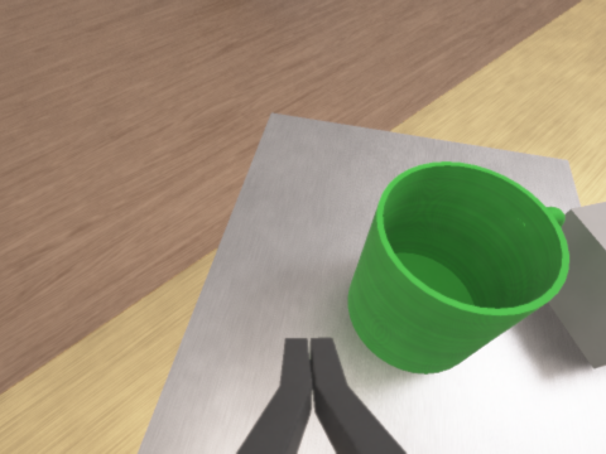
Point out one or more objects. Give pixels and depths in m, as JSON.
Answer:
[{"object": "mug", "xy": [457, 256], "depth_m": 0.269}]

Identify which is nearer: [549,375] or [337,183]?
[549,375]

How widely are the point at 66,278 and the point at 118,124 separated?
0.64m

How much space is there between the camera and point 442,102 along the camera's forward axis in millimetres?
405

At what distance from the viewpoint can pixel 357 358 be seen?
0.807 feet

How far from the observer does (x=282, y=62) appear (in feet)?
5.42

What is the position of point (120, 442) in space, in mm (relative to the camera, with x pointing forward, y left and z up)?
(211, 105, -123)

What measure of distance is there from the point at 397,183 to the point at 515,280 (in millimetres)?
90

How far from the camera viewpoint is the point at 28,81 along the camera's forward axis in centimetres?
150.0

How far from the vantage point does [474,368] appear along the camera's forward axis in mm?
247

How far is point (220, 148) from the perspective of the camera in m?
1.33

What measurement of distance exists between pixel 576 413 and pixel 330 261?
17.5 cm

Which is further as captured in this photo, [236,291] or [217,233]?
[217,233]

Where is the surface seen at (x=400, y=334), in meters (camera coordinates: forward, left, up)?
(0.208, -0.053, -0.058)

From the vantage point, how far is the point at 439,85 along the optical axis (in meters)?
1.60

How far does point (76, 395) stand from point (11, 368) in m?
0.89

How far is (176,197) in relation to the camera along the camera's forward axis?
1.19 m
